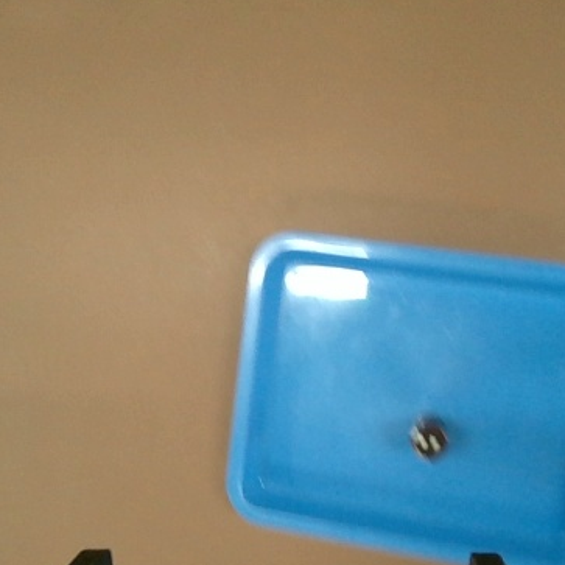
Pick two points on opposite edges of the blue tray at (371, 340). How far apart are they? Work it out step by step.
Actual size ≈ 26.5 cm
Edges: (418, 555), (456, 252)
Size in pixels = sqrt((456 - 418)^2 + (555 - 252)^2) = 305 px
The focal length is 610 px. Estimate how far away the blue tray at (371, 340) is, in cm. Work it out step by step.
Depth = focal length * actual size / size in pixels = 610 * 26.5 / 305 = 53.0 cm
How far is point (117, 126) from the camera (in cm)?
56.8
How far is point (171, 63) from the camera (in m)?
0.554
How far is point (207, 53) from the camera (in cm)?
54.8
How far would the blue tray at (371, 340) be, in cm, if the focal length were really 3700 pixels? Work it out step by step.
Depth = focal length * actual size / size in pixels = 3700 * 26.5 / 305 = 321.5 cm
